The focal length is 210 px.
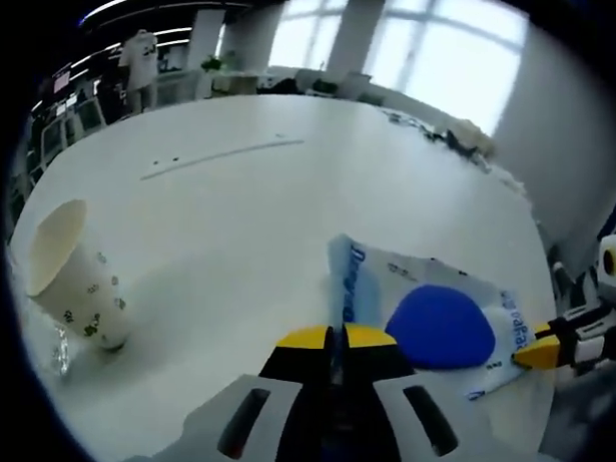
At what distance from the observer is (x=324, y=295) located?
15.0 cm

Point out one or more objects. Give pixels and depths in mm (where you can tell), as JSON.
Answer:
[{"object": "white patterned paper cup", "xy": [73, 277]}, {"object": "white table", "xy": [238, 188], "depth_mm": 231}]

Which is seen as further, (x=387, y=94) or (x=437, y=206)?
(x=387, y=94)

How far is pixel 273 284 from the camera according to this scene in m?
0.151

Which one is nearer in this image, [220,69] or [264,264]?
[264,264]

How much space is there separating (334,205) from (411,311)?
0.141 metres

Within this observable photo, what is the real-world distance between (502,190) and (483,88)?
1696 mm

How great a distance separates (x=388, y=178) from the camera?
1.049ft

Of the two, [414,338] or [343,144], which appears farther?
[343,144]

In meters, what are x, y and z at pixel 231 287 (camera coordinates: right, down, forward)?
(-0.055, 0.040, 0.143)

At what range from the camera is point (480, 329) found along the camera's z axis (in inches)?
4.76

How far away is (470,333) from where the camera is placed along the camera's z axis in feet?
0.388

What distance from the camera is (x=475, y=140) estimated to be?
37.89 inches

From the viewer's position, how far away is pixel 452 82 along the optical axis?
1.394m

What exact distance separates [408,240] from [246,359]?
19.3 cm

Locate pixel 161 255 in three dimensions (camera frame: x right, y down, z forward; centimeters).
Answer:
(-12.5, 1.9, 14.9)

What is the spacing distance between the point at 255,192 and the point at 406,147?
1.532ft

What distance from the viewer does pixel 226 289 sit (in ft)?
0.461
